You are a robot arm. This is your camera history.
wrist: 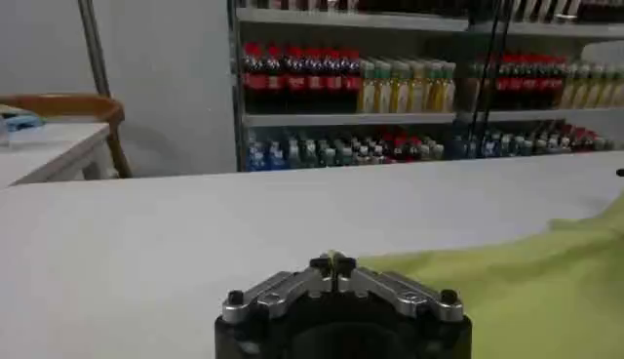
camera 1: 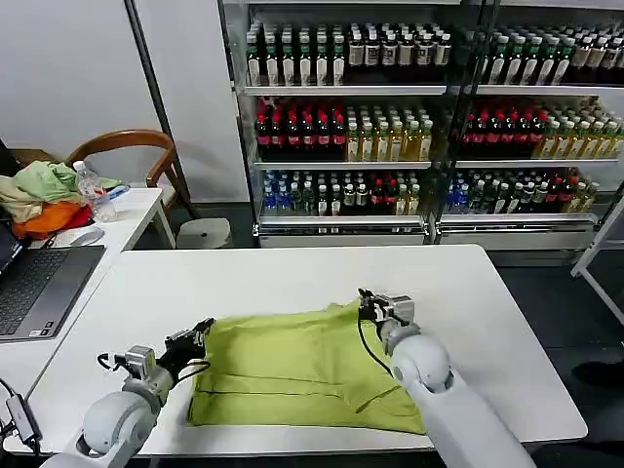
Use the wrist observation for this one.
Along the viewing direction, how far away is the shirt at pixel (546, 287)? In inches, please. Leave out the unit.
11.0
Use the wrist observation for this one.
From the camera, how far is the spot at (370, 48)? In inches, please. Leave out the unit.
60.3
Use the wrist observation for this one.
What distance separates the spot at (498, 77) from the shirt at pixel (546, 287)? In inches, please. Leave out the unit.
53.5
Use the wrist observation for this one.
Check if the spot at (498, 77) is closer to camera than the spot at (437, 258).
nope
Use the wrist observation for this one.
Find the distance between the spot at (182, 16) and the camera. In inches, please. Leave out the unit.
58.7
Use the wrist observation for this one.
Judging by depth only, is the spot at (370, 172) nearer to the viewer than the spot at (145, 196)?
nope
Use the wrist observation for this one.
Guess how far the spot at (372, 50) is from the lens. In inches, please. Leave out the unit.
60.5
